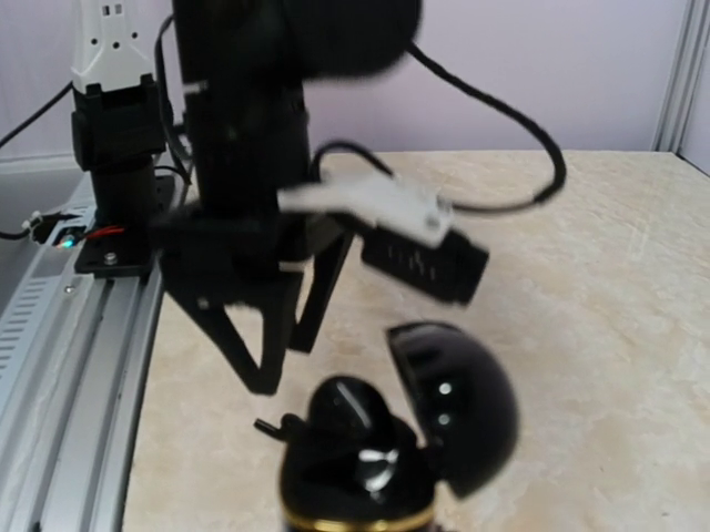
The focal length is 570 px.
Q: Is point (68, 411) set back farther from the camera than point (671, 289)?
A: nope
Q: Camera-wise, point (566, 431) or point (379, 64), which is closer? Tell me briefly.
A: Point (379, 64).
Q: If I'm looking through this camera, how far away is point (36, 394)? Tell me briefly.
A: Its depth is about 346 millimeters.
Q: What's the 3D distance point (379, 64) to point (219, 147)? Tell me briefly.
A: Roughly 89 millimeters.
Q: farther from camera: point (99, 318) than point (219, 147)?
A: yep
